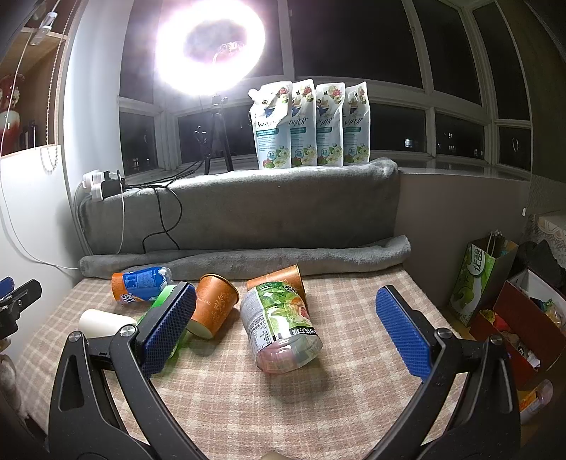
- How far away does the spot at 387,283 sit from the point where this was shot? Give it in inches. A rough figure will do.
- I'd estimate 14 in.
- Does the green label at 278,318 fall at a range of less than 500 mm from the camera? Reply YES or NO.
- YES
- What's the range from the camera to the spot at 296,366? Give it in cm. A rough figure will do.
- The camera is 22 cm from the spot at 296,366.
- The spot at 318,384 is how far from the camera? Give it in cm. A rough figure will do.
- It's roughly 20 cm from the lens.
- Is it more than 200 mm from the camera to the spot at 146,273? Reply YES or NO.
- YES
